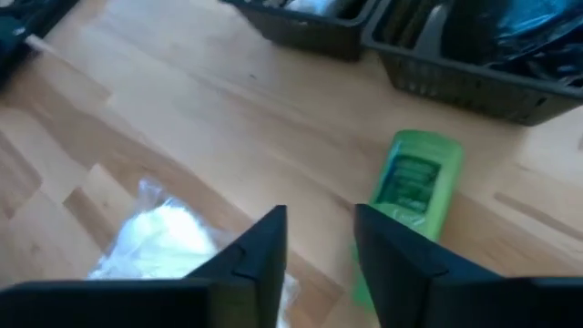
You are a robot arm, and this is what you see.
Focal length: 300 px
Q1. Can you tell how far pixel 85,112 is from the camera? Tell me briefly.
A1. 28.4 centimeters or so.

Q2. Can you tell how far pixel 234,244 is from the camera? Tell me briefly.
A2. 7.2 centimeters or so.

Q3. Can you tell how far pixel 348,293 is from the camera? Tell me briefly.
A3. 16.4 centimeters or so.

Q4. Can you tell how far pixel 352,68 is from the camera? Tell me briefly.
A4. 21.7 centimeters or so.

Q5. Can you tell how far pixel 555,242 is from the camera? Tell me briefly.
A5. 14.6 centimeters or so.

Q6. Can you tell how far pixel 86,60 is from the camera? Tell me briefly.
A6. 31.6 centimeters or so.

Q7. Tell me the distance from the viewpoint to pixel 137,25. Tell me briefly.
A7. The depth is 31.4 centimeters.

